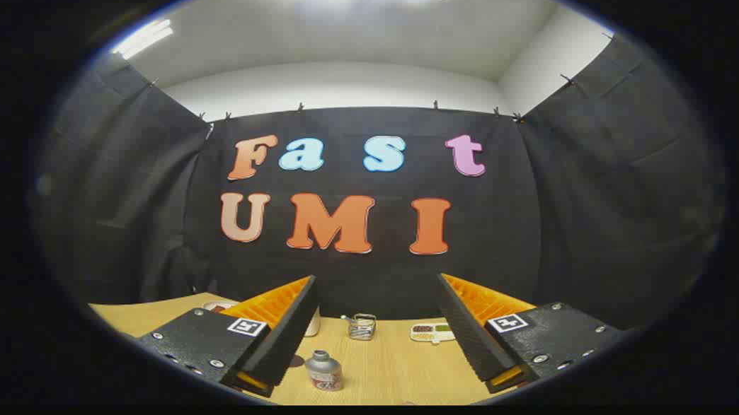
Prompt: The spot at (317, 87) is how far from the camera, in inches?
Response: 61.0 in

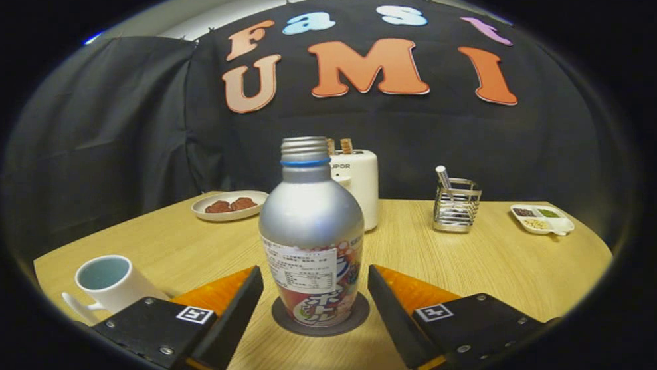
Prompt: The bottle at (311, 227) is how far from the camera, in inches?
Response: 5.0 in

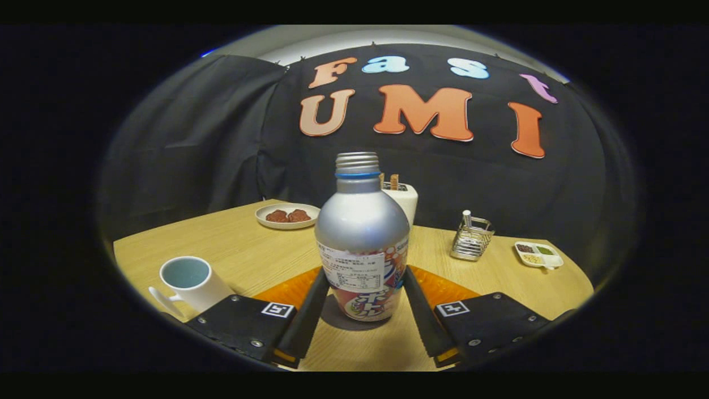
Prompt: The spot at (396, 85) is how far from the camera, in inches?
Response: 25.0 in

